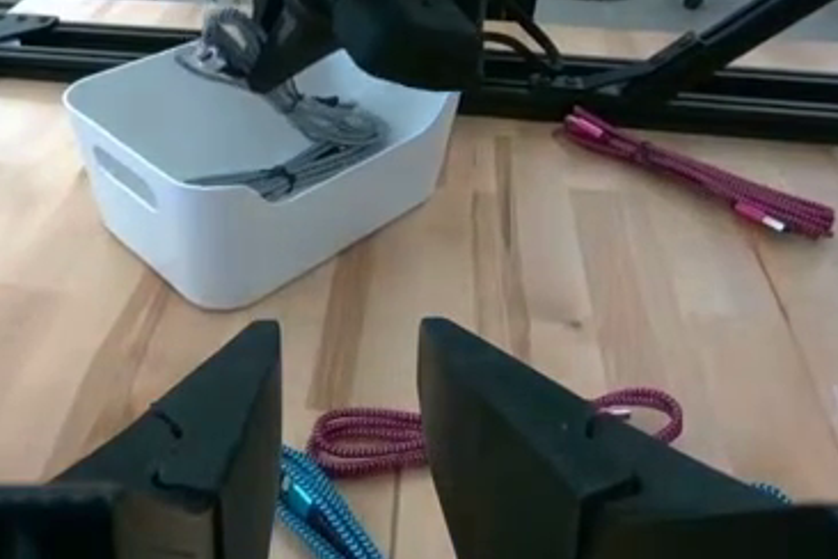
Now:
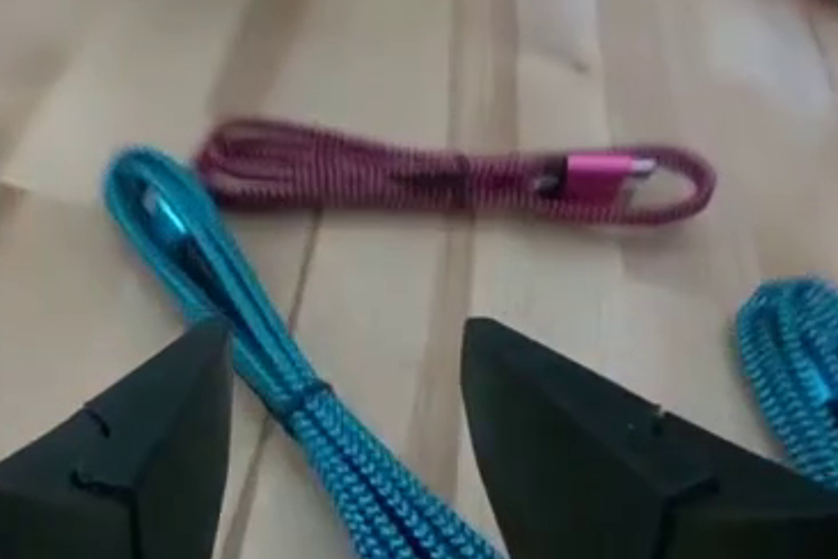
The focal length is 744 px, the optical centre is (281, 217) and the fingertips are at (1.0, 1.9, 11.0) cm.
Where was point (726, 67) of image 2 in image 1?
[693, 307]
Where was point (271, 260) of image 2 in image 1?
[371, 512]
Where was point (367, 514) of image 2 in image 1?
out of view
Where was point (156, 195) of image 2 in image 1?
[288, 479]
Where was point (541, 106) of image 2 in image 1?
[551, 363]
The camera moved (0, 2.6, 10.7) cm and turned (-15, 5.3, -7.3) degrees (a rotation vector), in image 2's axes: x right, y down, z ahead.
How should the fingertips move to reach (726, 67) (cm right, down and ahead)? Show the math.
Same point in image 1: (693, 307)
Lens distortion: small
Corrected for the turn = (693, 307) rotated by (15, -5.3, 7.3) degrees = (603, 157)
Disparity in x = 603 - 726 = -123 px
Pixels from centre = 603 - 281 = 322 px
Depth = (focal length * move right - pixels from centre * move ahead) / disparity = (744 * 0 - 322 * 10.7) / (-123) = (0 - 3445.4) / (-123) = -3445.4 / (-123) = 28.0 cm
Right of the camera ~ 17.0 cm
Down from the camera ~ -5.7 cm
From the fingertips = (right, down, depth) - fingertips = (17.0, -5.7, 28.0) - (1.0, 1.9, 11.0) = (16.0, -7.6, 17.0) cm
Between the fingers? no
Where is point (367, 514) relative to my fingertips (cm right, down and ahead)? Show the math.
Same point in image 1: out of view, so can't triangulate
Depth ~ 14.7 cm
Right of the camera = (x - centre x) * depth / focal length = (367 - 281) * 14.7 / 744 = 1.7 cm
Down from the camera = (y - centre y) * depth / focal length = (514 - 217) * 14.7 / 744 = 5.9 cm
From the fingertips = (right, down, depth) - fingertips = (1.7, 5.9, 14.7) - (1.0, 1.9, 11.0) = (0.7, 4.0, 3.7) cm
Between the fingers? no
